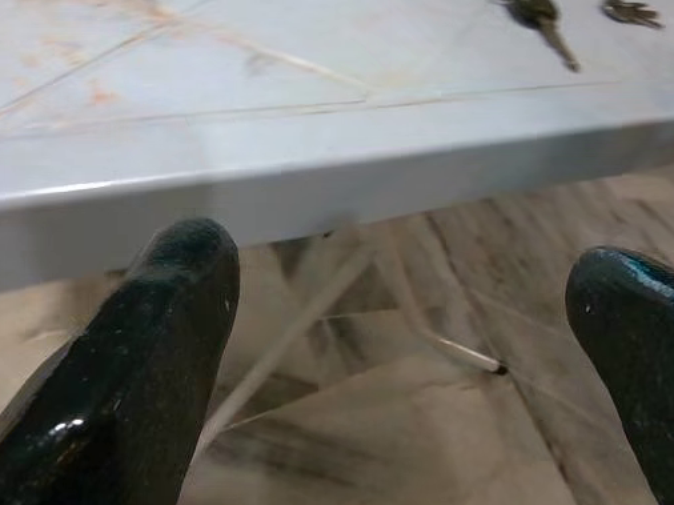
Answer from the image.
From where this photo was taken, how far away is pixel [185, 135]? Round it. Spell it out.
twenty-one centimetres

Is the gap between the camera and the key located at [528, 3] smaller than 13 centimetres? Write 1 for yes and 0 for no.
0

Pixel [468, 55] vs pixel [673, 504], which is nearer the lens?
pixel [673, 504]

please estimate depth for pixel [486, 471]
Round it. Spell it out.
eighty-nine centimetres

Checking: how far is pixel [280, 464] from my camera right now? Round it. Spell it out.
eighty-six centimetres

How far away from the viewer does pixel [524, 443] sit? Round it. Spell it out.
ninety-two centimetres

Depth of pixel [445, 272] from the viewer? Round it. Spell it out.
one hundred eleven centimetres

Estimate the real-world distance between pixel [486, 471] and the key located at [528, 3]. Round it. Spell it out.
seventy-eight centimetres

